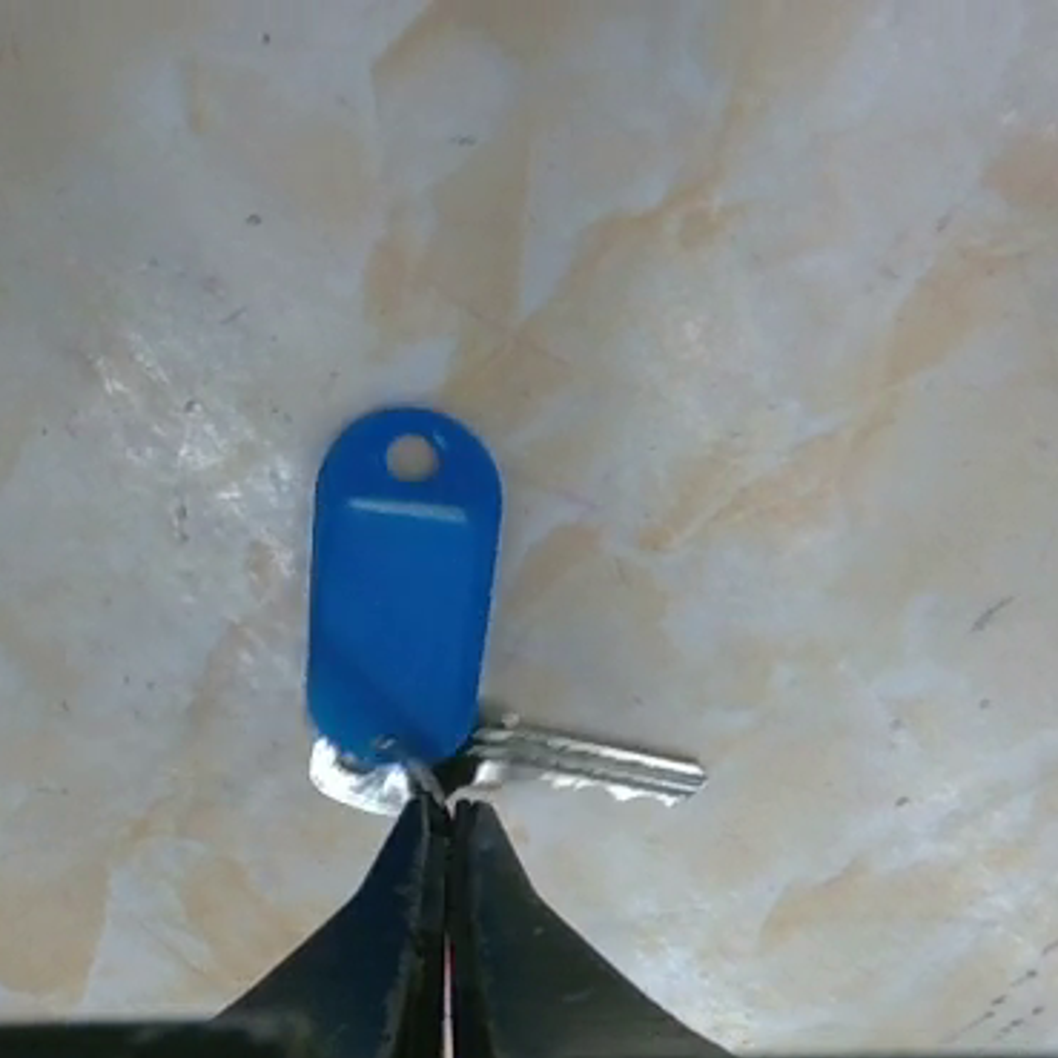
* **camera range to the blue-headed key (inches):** 5.1
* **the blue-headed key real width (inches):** 0.9
